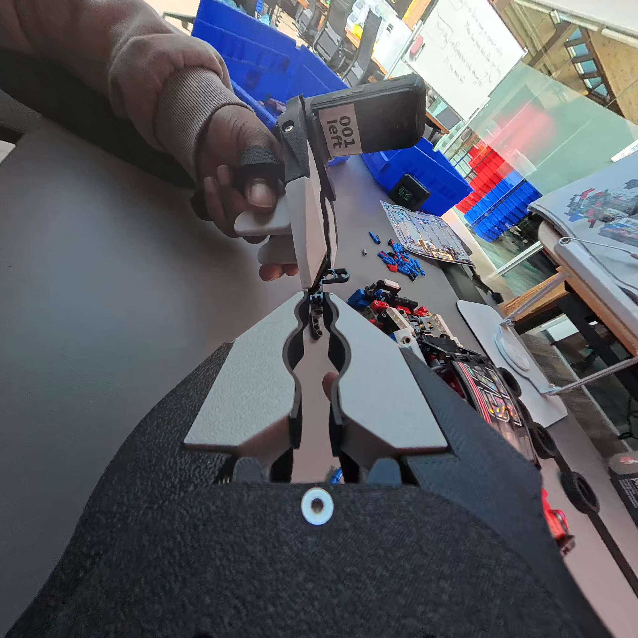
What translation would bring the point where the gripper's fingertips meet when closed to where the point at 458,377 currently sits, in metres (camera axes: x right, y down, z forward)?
(0.109, 0.060, 0.058)

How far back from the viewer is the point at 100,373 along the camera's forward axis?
148 mm

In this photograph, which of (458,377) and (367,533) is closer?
(367,533)

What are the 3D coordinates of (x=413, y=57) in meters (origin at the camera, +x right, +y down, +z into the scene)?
(0.810, -2.244, 2.301)

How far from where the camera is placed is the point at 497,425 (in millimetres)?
201

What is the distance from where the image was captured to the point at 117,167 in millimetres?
236

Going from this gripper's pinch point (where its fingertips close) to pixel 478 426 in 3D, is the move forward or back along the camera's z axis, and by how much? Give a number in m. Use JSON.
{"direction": "back", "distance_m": 0.084}

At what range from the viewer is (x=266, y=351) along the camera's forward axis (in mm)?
92

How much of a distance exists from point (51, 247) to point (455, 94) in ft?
11.259

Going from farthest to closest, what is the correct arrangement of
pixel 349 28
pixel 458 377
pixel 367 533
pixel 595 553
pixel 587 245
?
pixel 349 28, pixel 587 245, pixel 595 553, pixel 458 377, pixel 367 533

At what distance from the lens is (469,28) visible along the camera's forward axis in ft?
7.134

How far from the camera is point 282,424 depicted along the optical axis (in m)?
0.069

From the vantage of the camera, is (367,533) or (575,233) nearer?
(367,533)

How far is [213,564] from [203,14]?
539mm

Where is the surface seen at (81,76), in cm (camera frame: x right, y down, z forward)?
(-20.7, -21.2, 23.4)

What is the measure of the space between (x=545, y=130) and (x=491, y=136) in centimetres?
77.2

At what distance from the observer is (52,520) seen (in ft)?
0.366

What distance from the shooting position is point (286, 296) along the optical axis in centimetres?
26.1

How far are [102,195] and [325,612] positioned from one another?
0.929 feet

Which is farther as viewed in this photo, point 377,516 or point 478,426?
point 478,426

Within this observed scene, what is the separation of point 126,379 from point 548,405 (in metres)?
0.564

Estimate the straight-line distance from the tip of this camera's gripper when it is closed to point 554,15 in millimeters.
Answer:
6500

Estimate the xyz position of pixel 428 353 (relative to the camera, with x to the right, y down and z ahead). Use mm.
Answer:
(100, 31, 243)

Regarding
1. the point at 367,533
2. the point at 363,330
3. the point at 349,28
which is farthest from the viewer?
the point at 349,28

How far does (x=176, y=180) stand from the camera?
0.265m

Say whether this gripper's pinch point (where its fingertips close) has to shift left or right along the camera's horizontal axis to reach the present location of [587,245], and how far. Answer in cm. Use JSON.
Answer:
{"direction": "right", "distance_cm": 37.5}

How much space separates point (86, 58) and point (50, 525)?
0.327m
